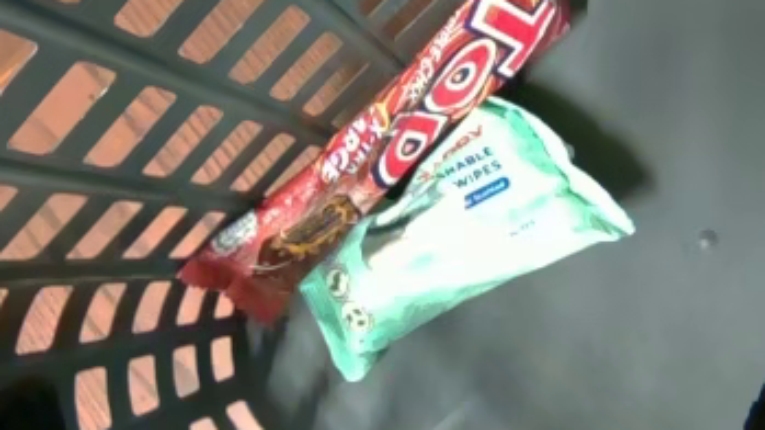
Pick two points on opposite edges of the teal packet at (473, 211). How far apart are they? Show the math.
Real size ≈ 11.4 cm
Edge pixels: (307, 301), (570, 160)
Size in pixels = √((570 - 307)² + (301 - 160)²) = 298 px
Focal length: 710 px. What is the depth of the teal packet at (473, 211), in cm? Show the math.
Depth = focal length × real size / size in pixels = 710 × 11.4 / 298 = 27.2 cm
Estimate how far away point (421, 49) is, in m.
0.243
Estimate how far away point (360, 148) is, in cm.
24.3
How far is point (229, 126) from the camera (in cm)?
20.5
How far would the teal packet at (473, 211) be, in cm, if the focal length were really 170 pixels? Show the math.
Depth = focal length × real size / size in pixels = 170 × 11.4 / 298 = 6.5 cm
